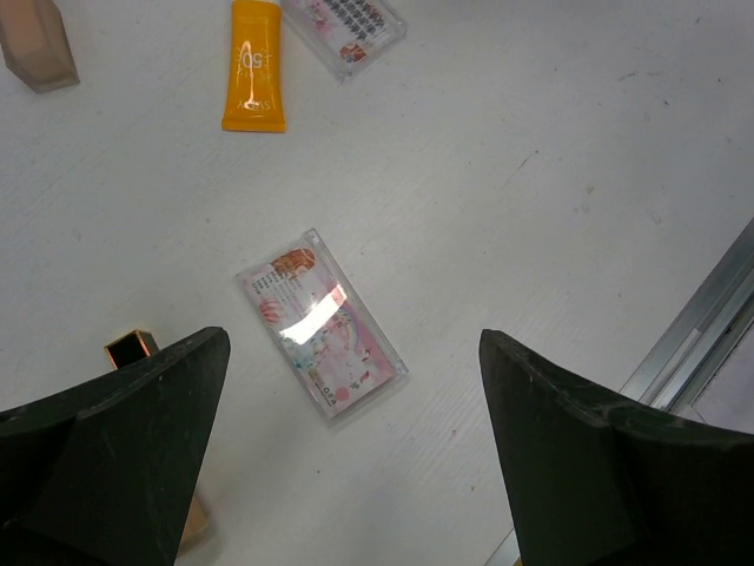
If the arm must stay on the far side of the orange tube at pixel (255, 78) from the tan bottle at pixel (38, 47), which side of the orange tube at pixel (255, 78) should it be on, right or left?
right
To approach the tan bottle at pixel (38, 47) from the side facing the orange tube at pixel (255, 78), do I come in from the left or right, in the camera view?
right
